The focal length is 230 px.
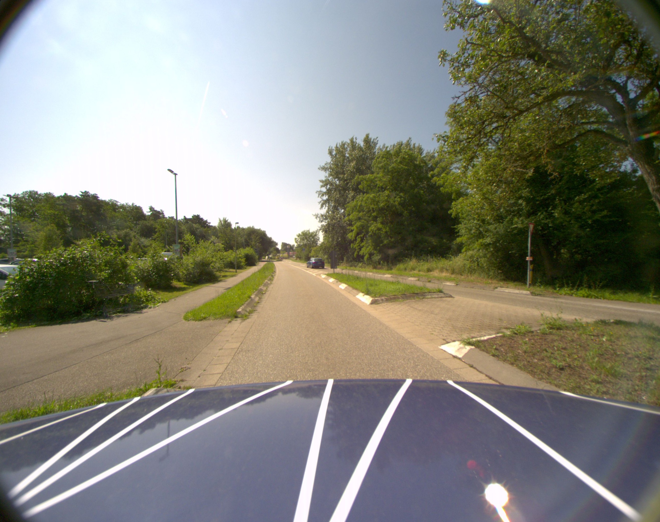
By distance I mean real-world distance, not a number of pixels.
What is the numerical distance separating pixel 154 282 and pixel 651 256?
24374 millimetres

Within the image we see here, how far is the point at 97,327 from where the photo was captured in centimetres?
643

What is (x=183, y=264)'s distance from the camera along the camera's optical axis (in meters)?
15.9

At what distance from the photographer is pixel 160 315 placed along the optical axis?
784 cm

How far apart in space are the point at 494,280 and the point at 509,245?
2318 millimetres

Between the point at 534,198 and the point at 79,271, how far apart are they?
60.2 ft

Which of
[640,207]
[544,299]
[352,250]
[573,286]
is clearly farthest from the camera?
[352,250]

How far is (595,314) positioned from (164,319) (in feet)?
41.8

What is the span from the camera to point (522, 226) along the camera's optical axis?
1084 cm

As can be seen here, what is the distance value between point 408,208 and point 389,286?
19136 millimetres

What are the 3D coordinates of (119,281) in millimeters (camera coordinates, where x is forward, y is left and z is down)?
(8597, 7841, 656)

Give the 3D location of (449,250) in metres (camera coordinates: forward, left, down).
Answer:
(23.66, -12.07, -1.33)

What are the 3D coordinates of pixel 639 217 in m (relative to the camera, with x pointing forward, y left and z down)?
(8.99, -11.95, -1.80)

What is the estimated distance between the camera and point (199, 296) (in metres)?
11.6

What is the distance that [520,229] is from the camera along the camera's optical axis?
34.0 feet

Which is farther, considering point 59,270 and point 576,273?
point 576,273

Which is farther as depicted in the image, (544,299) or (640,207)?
(640,207)

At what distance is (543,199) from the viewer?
1127 cm

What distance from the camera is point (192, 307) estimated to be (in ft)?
29.6

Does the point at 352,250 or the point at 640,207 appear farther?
the point at 352,250

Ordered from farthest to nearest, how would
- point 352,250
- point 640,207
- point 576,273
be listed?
point 352,250, point 576,273, point 640,207

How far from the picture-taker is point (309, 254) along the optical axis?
68.7 metres

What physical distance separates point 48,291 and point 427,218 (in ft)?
110
